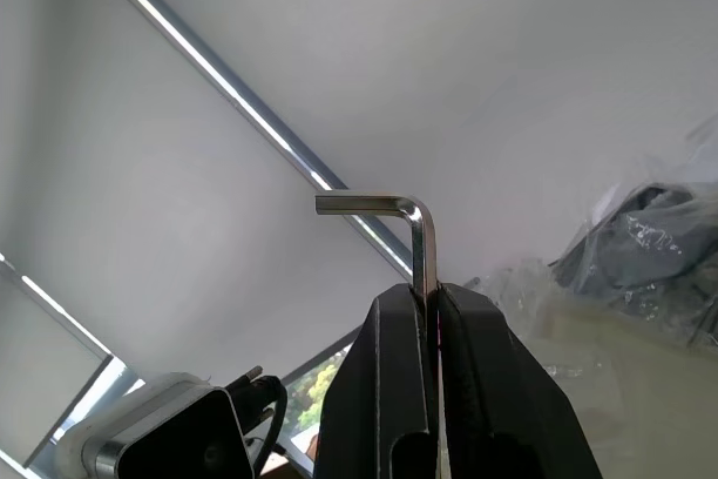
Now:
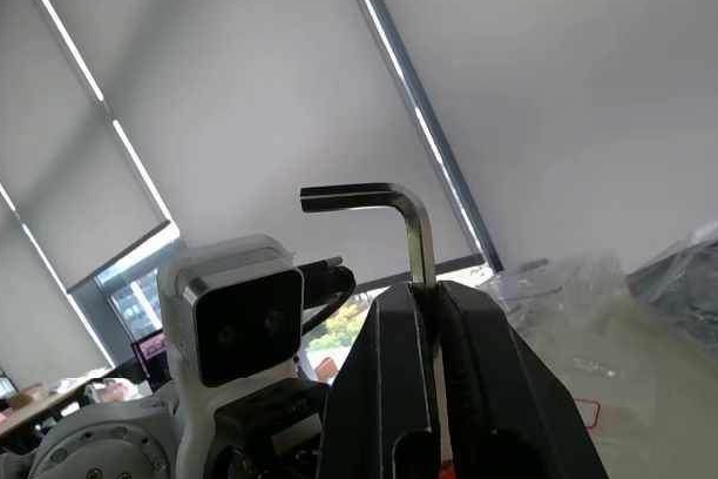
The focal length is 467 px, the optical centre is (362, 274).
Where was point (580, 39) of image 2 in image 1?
[434, 72]
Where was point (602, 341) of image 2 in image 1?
[552, 342]
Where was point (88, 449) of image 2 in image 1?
out of view
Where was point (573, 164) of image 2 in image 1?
[471, 180]
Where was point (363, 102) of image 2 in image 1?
[261, 184]
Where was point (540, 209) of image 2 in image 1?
[458, 229]
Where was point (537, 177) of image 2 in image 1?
[445, 201]
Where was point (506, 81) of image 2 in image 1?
[384, 126]
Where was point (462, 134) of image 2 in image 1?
[363, 184]
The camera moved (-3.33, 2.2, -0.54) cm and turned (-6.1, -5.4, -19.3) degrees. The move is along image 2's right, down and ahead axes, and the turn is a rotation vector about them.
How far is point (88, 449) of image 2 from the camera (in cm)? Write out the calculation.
In image 1: out of view, so can't triangulate
Depth by eye ≈ 19.7 cm
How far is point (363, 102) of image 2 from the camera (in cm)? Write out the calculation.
In image 1: (261, 184)
Lens distortion: small
Without the rotation = (261, 184) rotated by (6.1, 5.4, 19.3) degrees = (347, 112)
Shift in x = 347 - 363 = -16 px
Pixels from centre = 347 - 362 = -15 px
Depth = (focal length × move right - pixels from centre × move ahead) / shift = (467 × (-3.33) - (-15) × (-0.54)) / (-16) = (-1555.11 - 8.1) / (-16) = -1563.21 / (-16) = 97.7 cm
